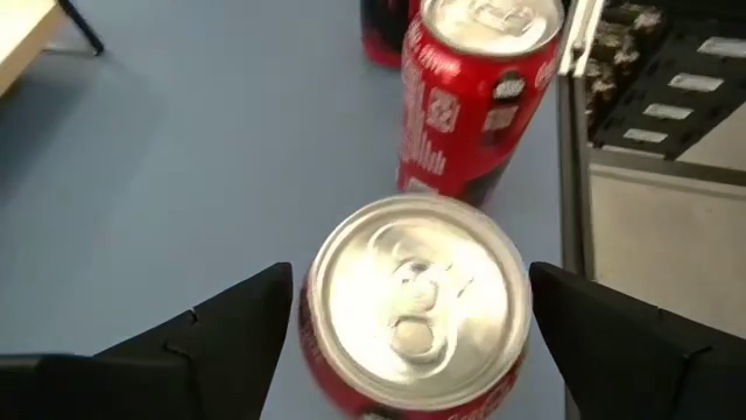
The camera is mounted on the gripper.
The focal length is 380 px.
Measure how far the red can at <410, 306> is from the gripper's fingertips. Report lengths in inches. 0.7 inches
